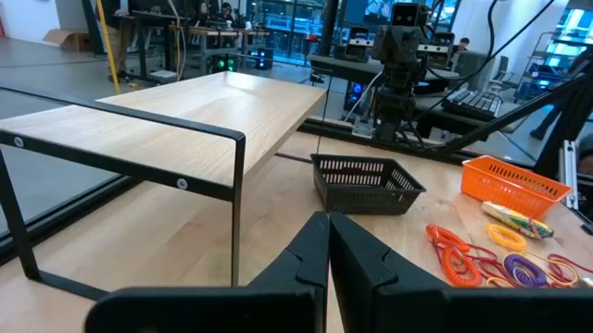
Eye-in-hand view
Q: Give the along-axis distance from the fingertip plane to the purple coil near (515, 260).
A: 0.237m
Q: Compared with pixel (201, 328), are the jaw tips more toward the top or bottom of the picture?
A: Top
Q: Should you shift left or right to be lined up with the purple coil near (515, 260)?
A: Right
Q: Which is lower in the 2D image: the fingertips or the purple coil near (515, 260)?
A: The purple coil near (515, 260)
